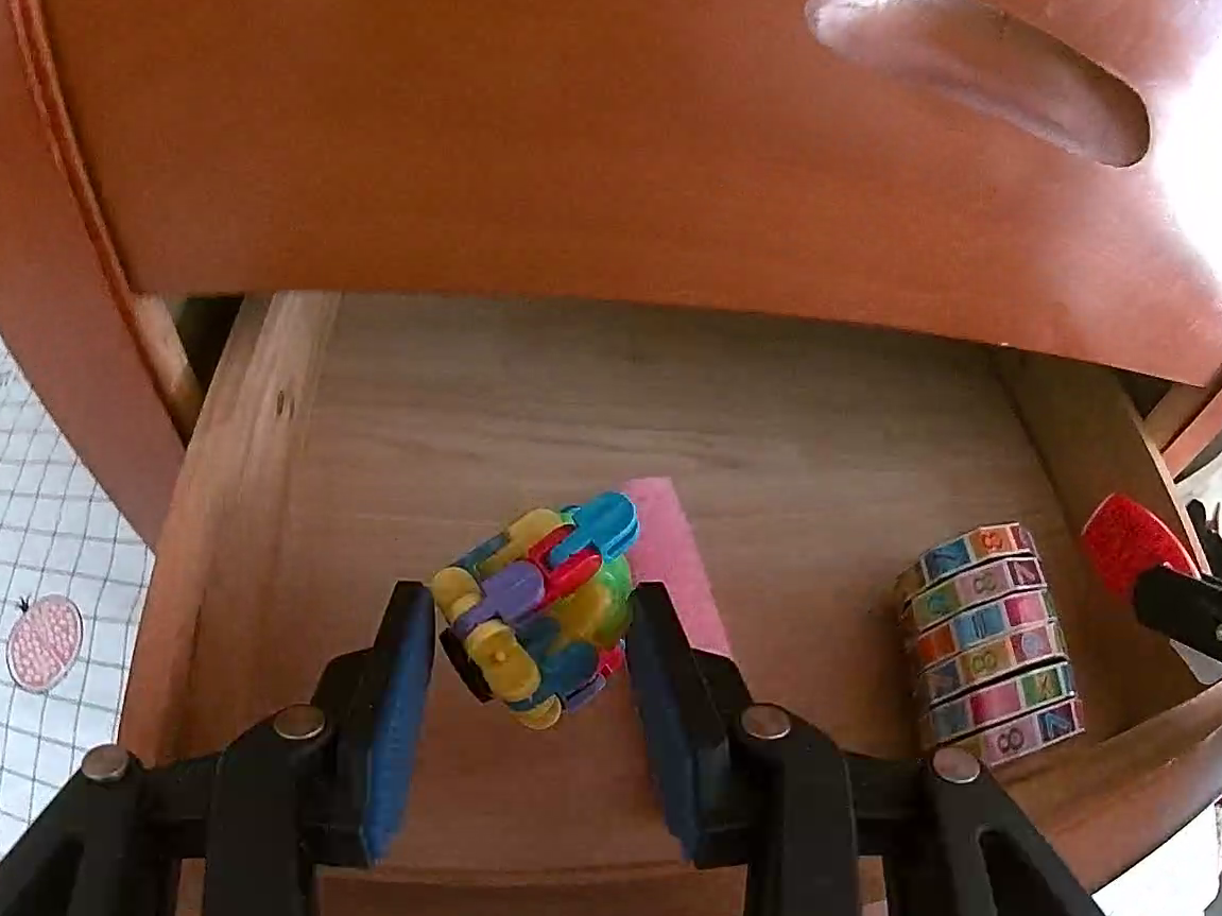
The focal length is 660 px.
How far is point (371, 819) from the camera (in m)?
0.067
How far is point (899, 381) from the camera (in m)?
0.281
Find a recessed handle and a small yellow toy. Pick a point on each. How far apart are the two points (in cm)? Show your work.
Recessed handle: at (912, 28), depth ~ 8.7 cm
Small yellow toy: at (535, 607), depth ~ 11.7 cm
Difference across the image ~ 12.7 cm
Depth difference = 11.7 - 8.7 = 3.0 cm
Straight-line distance = sqrt(difference across the image**2 + depth difference**2) = sqrt(12.7**2 + 3.0**2) = 13.0 cm
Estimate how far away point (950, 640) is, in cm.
16.4
